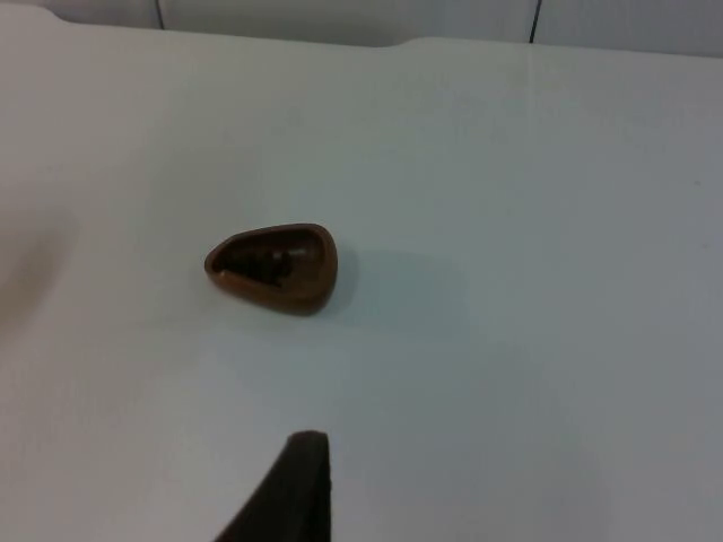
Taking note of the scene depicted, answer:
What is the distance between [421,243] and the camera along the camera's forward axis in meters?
0.537

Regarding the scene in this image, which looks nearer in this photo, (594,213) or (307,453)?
(307,453)

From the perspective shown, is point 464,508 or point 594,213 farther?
point 594,213

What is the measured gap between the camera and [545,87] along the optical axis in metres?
0.677

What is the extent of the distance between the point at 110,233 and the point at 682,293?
1.421 feet

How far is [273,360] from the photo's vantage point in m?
0.463

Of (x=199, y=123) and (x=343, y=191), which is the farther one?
(x=199, y=123)

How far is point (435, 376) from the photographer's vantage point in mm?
456

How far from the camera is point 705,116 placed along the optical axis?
0.649m

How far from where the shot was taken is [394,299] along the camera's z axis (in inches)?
19.64

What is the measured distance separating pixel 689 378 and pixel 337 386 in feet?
0.762

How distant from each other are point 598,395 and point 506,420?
0.065m

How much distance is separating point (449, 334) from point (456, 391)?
0.046 m

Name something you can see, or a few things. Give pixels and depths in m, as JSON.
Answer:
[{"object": "cup", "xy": [273, 267], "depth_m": 0.501}]

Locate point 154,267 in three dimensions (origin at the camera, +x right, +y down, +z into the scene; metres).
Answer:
(-0.154, -0.018, 0.516)

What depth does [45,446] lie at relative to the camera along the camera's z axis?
42.0 centimetres

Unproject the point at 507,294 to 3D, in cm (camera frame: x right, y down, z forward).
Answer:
(10.8, 0.3, 50.4)

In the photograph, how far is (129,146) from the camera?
1.995 feet
